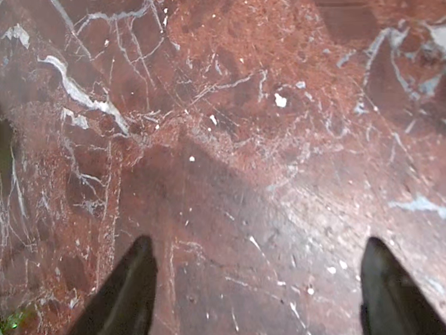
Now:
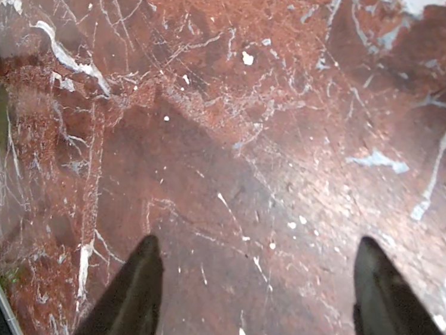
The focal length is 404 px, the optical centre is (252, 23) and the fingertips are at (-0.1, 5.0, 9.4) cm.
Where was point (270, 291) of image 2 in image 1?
out of view
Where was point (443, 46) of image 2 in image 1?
out of view
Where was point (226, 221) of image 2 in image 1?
[259, 265]
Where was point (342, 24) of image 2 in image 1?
[381, 69]
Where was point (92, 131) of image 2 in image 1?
[109, 170]
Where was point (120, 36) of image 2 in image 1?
[140, 74]
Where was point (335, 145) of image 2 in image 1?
[377, 189]
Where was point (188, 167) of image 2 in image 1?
[216, 209]
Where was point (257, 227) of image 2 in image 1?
[293, 272]
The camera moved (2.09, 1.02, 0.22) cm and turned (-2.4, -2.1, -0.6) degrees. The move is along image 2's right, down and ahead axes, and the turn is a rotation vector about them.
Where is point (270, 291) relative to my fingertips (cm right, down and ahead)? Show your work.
Same point in image 1: out of view, so can't triangulate
Estimated depth ≈ 16.8 cm
Right of the camera ≈ 0.8 cm
Down from the camera ≈ 10.4 cm
From the fingertips = (right, down, depth) − fingertips = (0.8, 10.4, 16.8) − (-0.1, 5.0, 9.4) = (0.9, 5.4, 7.4) cm
Between the fingers? no
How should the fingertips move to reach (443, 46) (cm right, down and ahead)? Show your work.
Same point in image 1: out of view, so can't triangulate
Estimated depth ≈ 12.6 cm
Right of the camera = (x − centre x) × depth ÷ focal length = (443 − 252) × 12.6 ÷ 404 = 6.0 cm
Down from the camera = (y − centre y) × depth ÷ focal length = (46 − 23) × 12.6 ÷ 404 = 0.7 cm
From the fingertips = (right, down, depth) − fingertips = (6.0, 0.7, 12.6) − (-0.1, 5.0, 9.4) = (6.1, -4.3, 3.2) cm
Between the fingers? no
